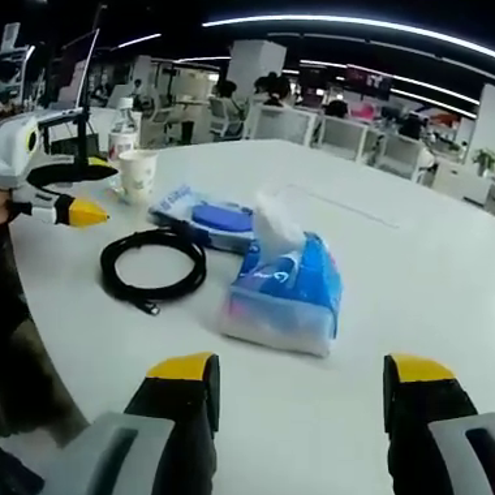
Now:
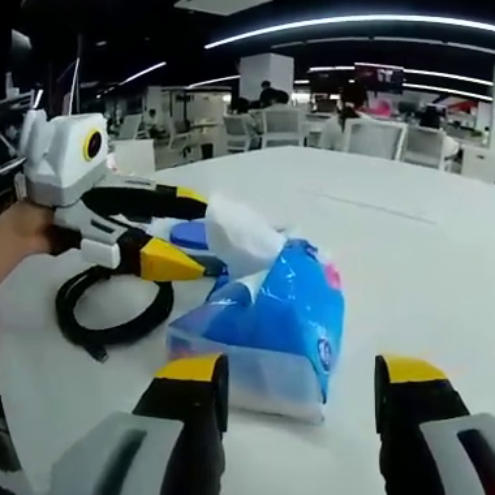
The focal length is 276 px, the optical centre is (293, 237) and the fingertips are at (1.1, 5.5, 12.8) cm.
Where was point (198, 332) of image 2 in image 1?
[255, 288]
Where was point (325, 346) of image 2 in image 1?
[336, 306]
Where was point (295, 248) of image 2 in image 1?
[315, 240]
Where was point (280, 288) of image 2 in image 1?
[314, 262]
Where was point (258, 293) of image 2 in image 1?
[299, 265]
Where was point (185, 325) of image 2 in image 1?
[243, 283]
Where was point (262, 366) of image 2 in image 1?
[297, 313]
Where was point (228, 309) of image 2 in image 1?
[277, 274]
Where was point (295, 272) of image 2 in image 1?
[321, 253]
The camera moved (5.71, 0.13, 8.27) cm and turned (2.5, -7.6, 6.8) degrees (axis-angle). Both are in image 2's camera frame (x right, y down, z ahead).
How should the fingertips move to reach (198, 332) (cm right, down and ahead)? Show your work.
Match in image 1: (255, 288)
Lens distortion: large, but it mostly cancels out here
Corrected for the turn = (255, 288) rotated by (-2.5, 7.6, -6.8) degrees = (299, 302)
Parallax in x = 299 - 198 = 101 px
Pixels from centre = 299 - 293 = 6 px
Depth = (focal length · move right - pixels from centre · move ahead) / parallax = (276 · 5.71 - 6 · 8.27) / 101 = (1575.96 - 49.62) / 101 = 1526.34 / 101 = 15.1 cm
Right of the camera ≈ -5.7 cm
Down from the camera ≈ 5.7 cm
Offset = (right, down, depth) - fingertips = (-5.7, 5.7, 15.1) - (1.1, 5.5, 12.8) = (-6.8, 0.2, 2.3) cm
Would the fingertips close on that exact spot? no
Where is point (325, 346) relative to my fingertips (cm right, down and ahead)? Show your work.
Match in image 1: (336, 306)
Lens distortion: small
Corrected for the turn = (336, 306) rotated by (-2.5, 7.6, -6.8) degrees = (384, 313)
Parallax in x = 384 - 325 = 59 px
Pixels from centre = 384 - 293 = 91 px
Depth = (focal length · move right - pixels from centre · move ahead) / parallax = (276 · 5.71 - 91 · 8.27) / 59 = (1575.96 - 752.57) / 59 = 823.39 / 59 = 14.0 cm
Right of the camera ≈ 1.7 cm
Down from the camera ≈ 5.9 cm
Offset = (right, down, depth) - fingertips = (1.7, 5.9, 14.0) - (1.1, 5.5, 12.8) = (0.6, 0.4, 1.2) cm
Would the fingertips close on that exact spot? maybe
